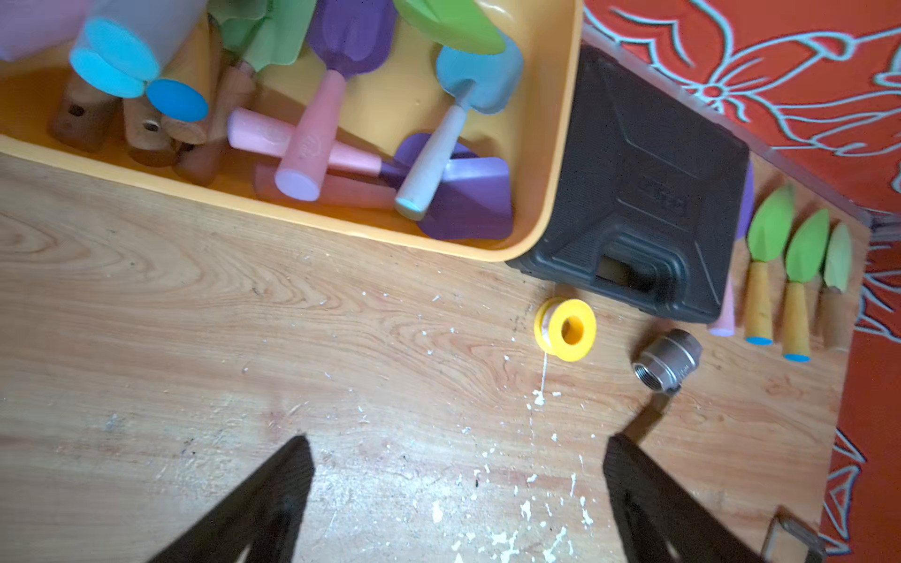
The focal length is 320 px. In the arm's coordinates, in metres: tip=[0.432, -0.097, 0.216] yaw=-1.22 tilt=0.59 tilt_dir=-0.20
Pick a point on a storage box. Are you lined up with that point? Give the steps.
Storage box: at (395, 102)
Spot straight below the gripper: (382, 339)
Gap right in the picture ~ 0.010 m
Gap up in the picture ~ 0.193 m
Picture right, in the arm's axes = (cos(yaw), sin(yaw)) = (cos(-1.22), sin(-1.22)) = (0.344, -0.939)
Picture up, in the arm's axes = (-sin(yaw), cos(yaw)) = (0.939, 0.344)
Move = gap right * picture right + gap up * picture up = 0.010 * (0.344, -0.939) + 0.193 * (0.939, 0.344) = (0.185, 0.057) m
Goal = tip + move = (0.432, -0.097) + (0.185, 0.057) = (0.617, -0.040) m
Length of the move = sqrt(0.185**2 + 0.057**2) = 0.194 m
Lined up (within 0.02 m)? 0.194 >= 0.02, so no
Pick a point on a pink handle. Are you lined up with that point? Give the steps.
Pink handle: at (305, 161)
Spot straight below the gripper: (382, 339)
Gap right in the picture ~ -0.055 m
Gap up in the picture ~ 0.116 m
Picture right, in the arm's axes = (cos(yaw), sin(yaw)) = (cos(-1.22), sin(-1.22)) = (0.344, -0.939)
Picture up, in the arm's axes = (-sin(yaw), cos(yaw)) = (0.939, 0.344)
Move = gap right * picture right + gap up * picture up = -0.055 * (0.344, -0.939) + 0.116 * (0.939, 0.344) = (0.090, 0.092) m
Goal = tip + move = (0.432, -0.097) + (0.090, 0.092) = (0.522, -0.005) m
Length of the move = sqrt(0.090**2 + 0.092**2) = 0.129 m
Lined up (within 0.02 m)? 0.129 >= 0.02, so no
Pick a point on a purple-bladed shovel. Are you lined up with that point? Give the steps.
Purple-bladed shovel: at (352, 26)
Spot straight below the gripper: (382, 339)
Gap right in the picture ~ -0.027 m
Gap up in the picture ~ 0.238 m
Picture right, in the arm's axes = (cos(yaw), sin(yaw)) = (cos(-1.22), sin(-1.22)) = (0.344, -0.939)
Picture up, in the arm's axes = (-sin(yaw), cos(yaw)) = (0.939, 0.344)
Move = gap right * picture right + gap up * picture up = -0.027 * (0.344, -0.939) + 0.238 * (0.939, 0.344) = (0.214, 0.107) m
Goal = tip + move = (0.432, -0.097) + (0.214, 0.107) = (0.646, 0.010) m
Length of the move = sqrt(0.214**2 + 0.107**2) = 0.239 m
Lined up (within 0.02 m)? 0.239 >= 0.02, so no
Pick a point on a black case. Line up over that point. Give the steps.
Black case: at (636, 241)
Spot straight below the gripper: (382, 339)
Gap right in the picture ~ 0.216 m
Gap up in the picture ~ 0.080 m
Picture right, in the arm's axes = (cos(yaw), sin(yaw)) = (cos(-1.22), sin(-1.22)) = (0.344, -0.939)
Picture up, in the arm's axes = (-sin(yaw), cos(yaw)) = (0.939, 0.344)
Move = gap right * picture right + gap up * picture up = 0.216 * (0.344, -0.939) + 0.080 * (0.939, 0.344) = (0.149, -0.175) m
Goal = tip + move = (0.432, -0.097) + (0.149, -0.175) = (0.581, -0.272) m
Length of the move = sqrt(0.149**2 + (-0.175)**2) = 0.230 m
Already lined up (within 0.02 m)? 0.230 >= 0.02, so no
